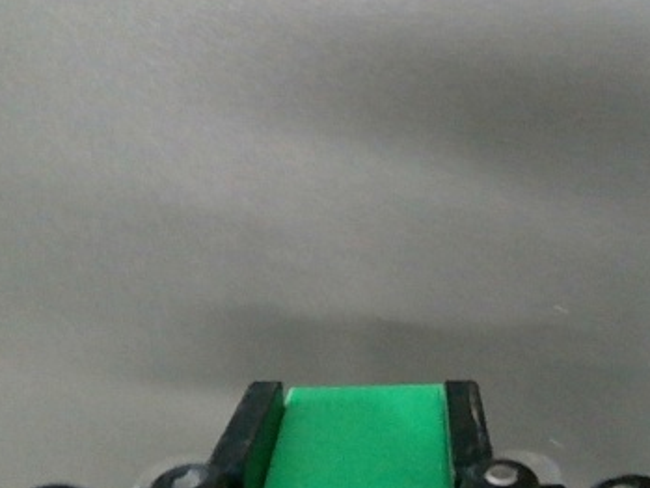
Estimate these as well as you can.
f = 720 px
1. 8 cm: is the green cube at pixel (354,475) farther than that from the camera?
Yes
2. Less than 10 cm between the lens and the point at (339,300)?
No
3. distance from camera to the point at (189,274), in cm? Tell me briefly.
Somewhere near 21.1 cm.
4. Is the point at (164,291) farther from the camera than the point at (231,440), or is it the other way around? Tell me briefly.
The point at (164,291), it's more distant.
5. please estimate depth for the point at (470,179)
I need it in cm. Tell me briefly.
Somewhere near 18.5 cm.
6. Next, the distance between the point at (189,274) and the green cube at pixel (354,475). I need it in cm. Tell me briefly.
They're about 8.9 cm apart.
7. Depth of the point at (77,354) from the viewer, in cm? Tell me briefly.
Its depth is about 22.8 cm.
